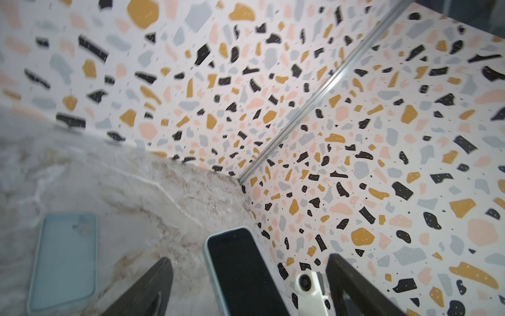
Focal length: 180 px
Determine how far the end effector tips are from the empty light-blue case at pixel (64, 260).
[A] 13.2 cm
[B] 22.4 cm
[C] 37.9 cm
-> C
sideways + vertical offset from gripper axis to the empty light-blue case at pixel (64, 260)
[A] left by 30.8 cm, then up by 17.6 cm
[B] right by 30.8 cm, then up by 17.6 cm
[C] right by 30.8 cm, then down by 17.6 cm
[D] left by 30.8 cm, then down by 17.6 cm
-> D
